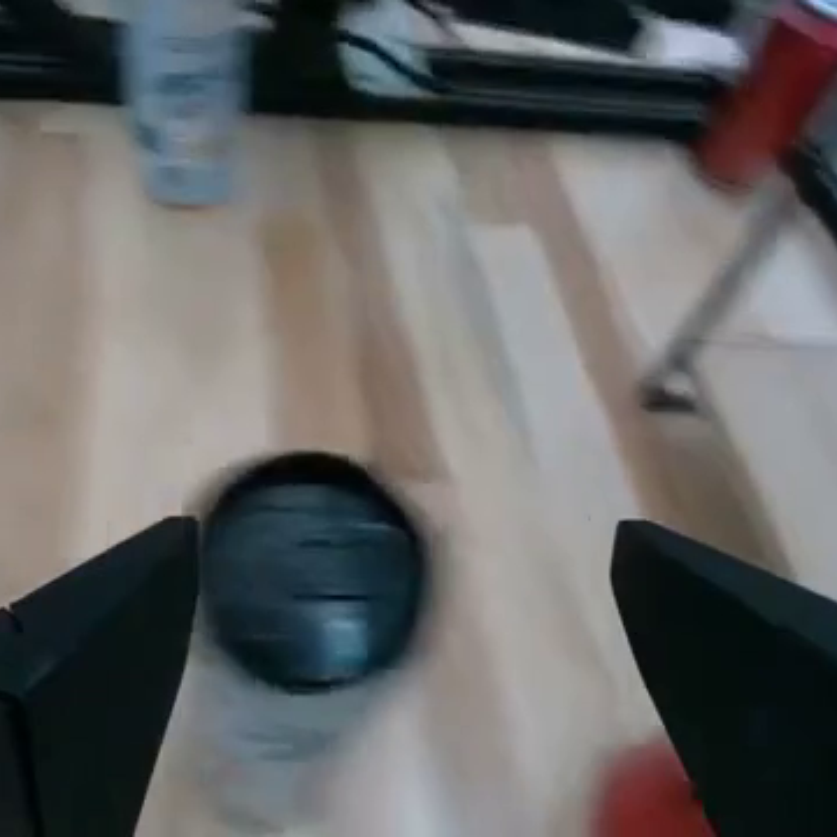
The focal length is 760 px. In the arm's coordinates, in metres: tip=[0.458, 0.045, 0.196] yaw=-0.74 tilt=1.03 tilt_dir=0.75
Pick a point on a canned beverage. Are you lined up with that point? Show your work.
Canned beverage: pixel (312, 542)
Where the gripper would land if lowered straight down: (364, 664)
Offset right in the image ~ -0.011 m
Offset up in the image ~ 0.024 m
Image right, in the arm's axes = (cos(yaw), sin(yaw)) = (cos(-0.74), sin(-0.74)) = (0.738, -0.674)
Image up, in the arm's axes = (-sin(yaw), cos(yaw)) = (0.674, 0.738)
Move = offset right * image right + offset up * image up = -0.011 * (0.738, -0.674) + 0.024 * (0.674, 0.738) = (0.008, 0.025) m
New position = tip + move = (0.458, 0.045) + (0.008, 0.025) = (0.466, 0.070) m
Length of the move = sqrt(0.008**2 + 0.025**2) = 0.026 m
Lined up (within 0.02 m)? 0.026 >= 0.02, so no
